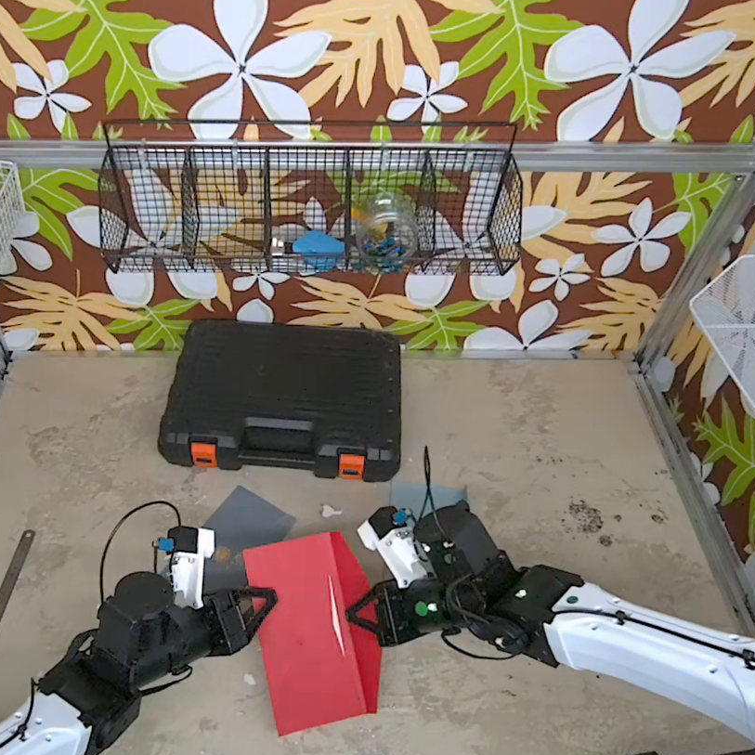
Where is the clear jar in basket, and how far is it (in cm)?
(386, 227), 99.7 cm
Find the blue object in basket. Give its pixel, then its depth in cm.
(320, 252), 95.9 cm
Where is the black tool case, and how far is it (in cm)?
(309, 397), 112.2 cm
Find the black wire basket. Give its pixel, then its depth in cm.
(228, 196), 98.3 cm
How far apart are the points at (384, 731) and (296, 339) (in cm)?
63.2
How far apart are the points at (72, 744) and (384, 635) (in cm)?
32.5
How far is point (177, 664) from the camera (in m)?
0.712
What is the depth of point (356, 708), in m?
0.815
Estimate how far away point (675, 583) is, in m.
0.960
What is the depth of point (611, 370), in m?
1.228
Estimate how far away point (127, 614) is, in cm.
63.1
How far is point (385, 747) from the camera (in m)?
0.825
